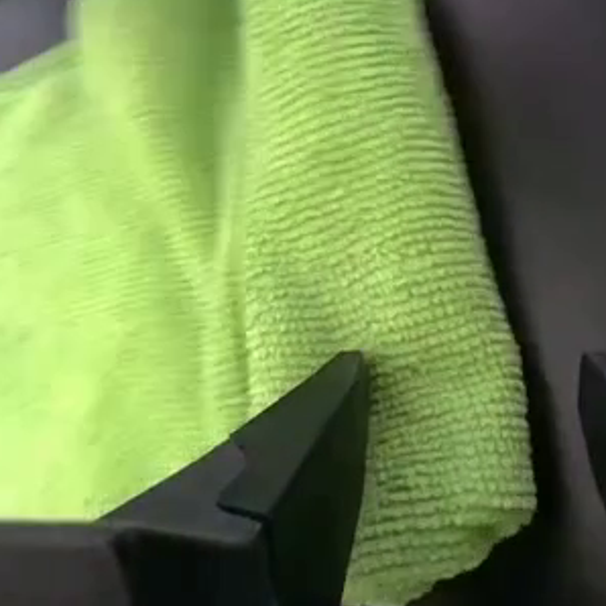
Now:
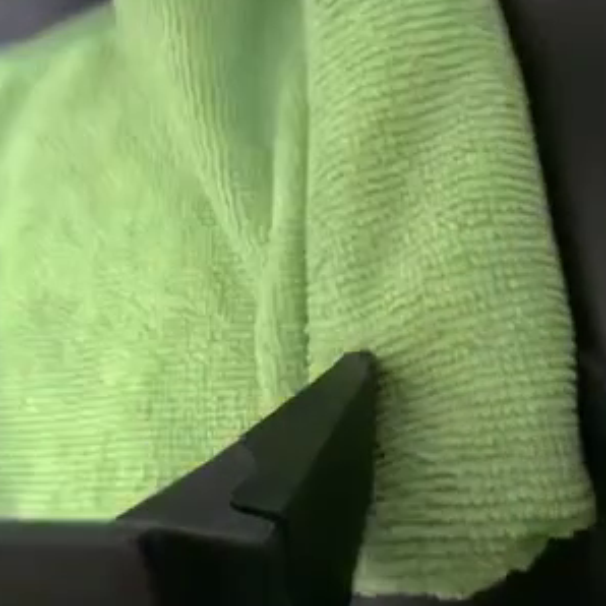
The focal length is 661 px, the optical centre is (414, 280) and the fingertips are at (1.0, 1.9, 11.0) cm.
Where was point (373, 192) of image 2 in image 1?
[311, 218]
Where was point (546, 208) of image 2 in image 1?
[480, 235]
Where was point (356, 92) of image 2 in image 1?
[295, 125]
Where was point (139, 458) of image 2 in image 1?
[89, 477]
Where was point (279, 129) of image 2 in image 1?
[229, 162]
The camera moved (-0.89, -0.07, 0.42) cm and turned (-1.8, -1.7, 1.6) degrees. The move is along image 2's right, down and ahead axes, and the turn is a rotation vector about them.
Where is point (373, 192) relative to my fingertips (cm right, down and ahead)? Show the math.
Match in image 1: (311, 218)
Lens distortion: small
Corrected for the turn = (311, 218) rotated by (1.8, 1.7, -1.6) degrees = (329, 200)
Shift in x = 329 − 373 = -44 px
Pixels from centre = 329 − 414 = -85 px
Depth = (focal length × move right − pixels from centre × move ahead) / shift = (661 × (-0.89) − (-85) × 0.42) / (-44) = (-588.29 − (-35.7)) / (-44) = -552.59 / (-44) = 12.6 cm
Right of the camera = (x − centre x) × depth / focal length = (373 − 414) × 12.6 / 661 = -0.8 cm
Down from the camera = (y − centre y) × depth / focal length = (192 − 280) × 12.6 / 661 = -1.7 cm
Offset = (right, down, depth) − fingertips = (-0.8, -1.7, 12.6) − (1.0, 1.9, 11.0) = (-1.8, -3.6, 1.6) cm
Between the fingers? no
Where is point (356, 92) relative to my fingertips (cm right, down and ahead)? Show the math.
Match in image 1: (295, 125)
Lens distortion: small
Corrected for the turn = (295, 125) rotated by (1.8, 1.7, -1.6) degrees = (310, 107)
Shift in x = 310 − 356 = -46 px
Pixels from centre = 310 − 414 = -104 px
Depth = (focal length × move right − pixels from centre × move ahead) / shift = (661 × (-0.89) − (-104) × 0.42) / (-46) = (-588.29 − (-43.68)) / (-46) = -544.61 / (-46) = 11.8 cm
Right of the camera = (x − centre x) × depth / focal length = (356 − 414) × 11.8 / 661 = -1.0 cm
Down from the camera = (y − centre y) × depth / focal length = (92 − 280) × 11.8 / 661 = -3.4 cm
Offset = (right, down, depth) − fingertips = (-1.0, -3.4, 11.8) − (1.0, 1.9, 11.0) = (-2.0, -5.3, 0.8) cm
Between the fingers? no
